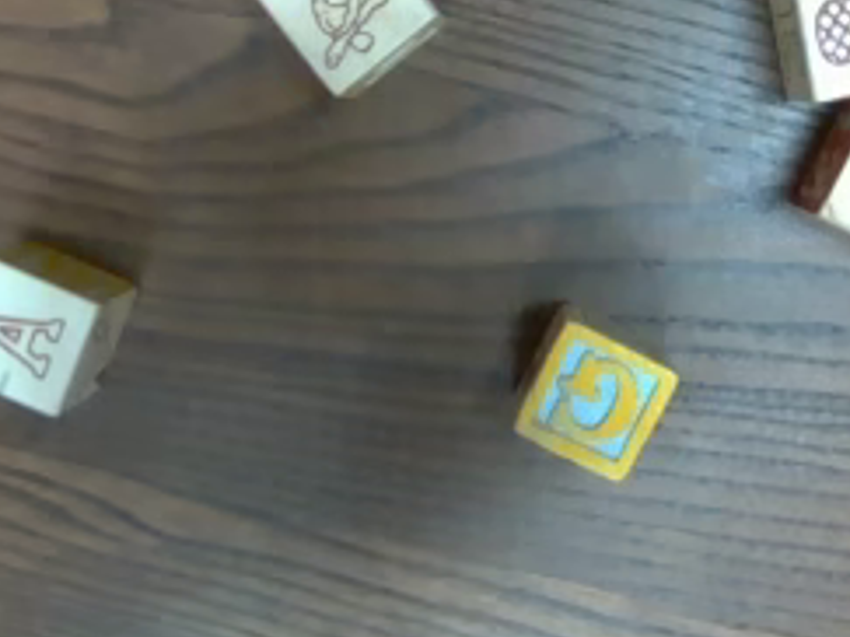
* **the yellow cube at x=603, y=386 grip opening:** 1.2 in
